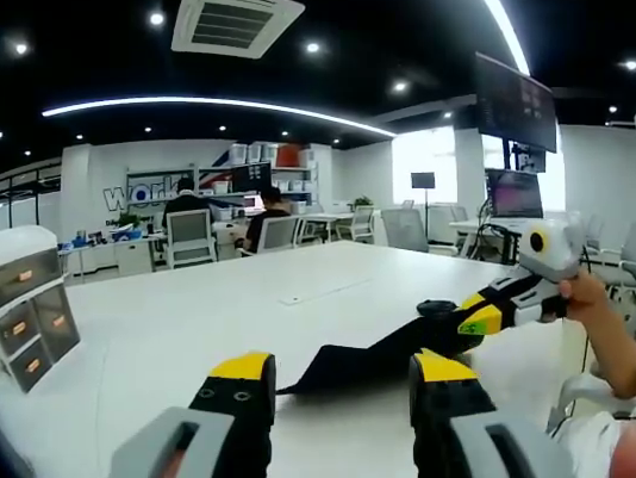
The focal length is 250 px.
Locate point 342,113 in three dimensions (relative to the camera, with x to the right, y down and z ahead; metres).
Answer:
(0.459, -2.580, 4.711)

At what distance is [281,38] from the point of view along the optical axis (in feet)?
7.254

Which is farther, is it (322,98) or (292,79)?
(322,98)

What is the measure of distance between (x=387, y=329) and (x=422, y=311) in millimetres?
95

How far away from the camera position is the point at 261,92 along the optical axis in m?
3.599

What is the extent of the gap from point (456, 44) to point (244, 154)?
14.384ft

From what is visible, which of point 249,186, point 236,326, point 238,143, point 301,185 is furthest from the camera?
point 301,185

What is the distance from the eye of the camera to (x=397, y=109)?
432.4cm

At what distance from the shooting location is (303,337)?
1.468 feet

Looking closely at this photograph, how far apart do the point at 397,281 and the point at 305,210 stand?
17.446ft

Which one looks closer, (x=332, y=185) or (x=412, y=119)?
(x=412, y=119)

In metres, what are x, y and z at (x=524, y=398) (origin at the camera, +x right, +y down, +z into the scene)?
(0.261, 0.212, 0.190)

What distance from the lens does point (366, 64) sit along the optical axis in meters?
2.833

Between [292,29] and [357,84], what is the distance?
1.679 metres

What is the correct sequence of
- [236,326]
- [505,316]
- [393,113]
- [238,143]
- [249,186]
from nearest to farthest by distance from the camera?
1. [505,316]
2. [236,326]
3. [249,186]
4. [393,113]
5. [238,143]

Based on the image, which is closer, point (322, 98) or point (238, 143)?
point (322, 98)

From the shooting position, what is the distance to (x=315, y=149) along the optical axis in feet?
20.234

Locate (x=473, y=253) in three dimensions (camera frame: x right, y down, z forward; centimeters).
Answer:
(158.2, 15.1, 221.3)

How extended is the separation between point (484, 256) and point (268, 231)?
2.279m

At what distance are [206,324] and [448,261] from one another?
2.853ft

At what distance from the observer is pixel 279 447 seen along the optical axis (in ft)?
0.656

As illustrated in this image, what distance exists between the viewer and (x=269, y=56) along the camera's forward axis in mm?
2578

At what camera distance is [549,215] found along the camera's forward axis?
290.9 cm
